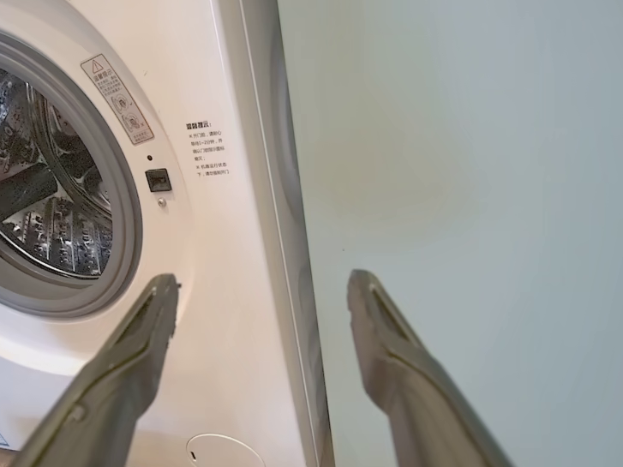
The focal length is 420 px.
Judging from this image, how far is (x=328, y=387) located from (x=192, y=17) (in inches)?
14.76

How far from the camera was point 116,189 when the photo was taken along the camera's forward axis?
0.385 m

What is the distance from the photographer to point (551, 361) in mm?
403

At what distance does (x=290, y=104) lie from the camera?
315mm

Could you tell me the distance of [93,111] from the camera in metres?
0.353

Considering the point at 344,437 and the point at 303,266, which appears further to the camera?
the point at 344,437

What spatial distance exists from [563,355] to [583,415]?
0.265 ft

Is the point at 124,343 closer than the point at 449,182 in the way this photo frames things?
Yes

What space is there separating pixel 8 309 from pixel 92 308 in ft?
0.449

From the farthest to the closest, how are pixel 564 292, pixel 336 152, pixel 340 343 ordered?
pixel 340 343, pixel 564 292, pixel 336 152

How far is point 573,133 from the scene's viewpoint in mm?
308

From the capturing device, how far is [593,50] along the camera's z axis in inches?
11.10

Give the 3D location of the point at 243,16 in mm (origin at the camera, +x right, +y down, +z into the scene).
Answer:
(-49, -157, 292)

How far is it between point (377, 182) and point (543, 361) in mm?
229

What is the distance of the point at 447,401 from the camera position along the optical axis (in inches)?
2.90

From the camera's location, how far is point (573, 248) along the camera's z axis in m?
0.349

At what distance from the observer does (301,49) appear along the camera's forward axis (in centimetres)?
29.6

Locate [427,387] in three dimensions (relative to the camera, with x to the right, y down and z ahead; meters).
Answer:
(0.020, 0.027, 0.076)

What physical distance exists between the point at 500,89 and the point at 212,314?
0.318 metres

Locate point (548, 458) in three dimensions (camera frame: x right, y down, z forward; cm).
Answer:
(24.3, 23.4, 46.5)

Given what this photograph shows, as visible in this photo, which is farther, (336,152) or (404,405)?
(336,152)

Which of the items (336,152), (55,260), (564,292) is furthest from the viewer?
(55,260)

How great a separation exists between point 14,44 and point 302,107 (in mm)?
265
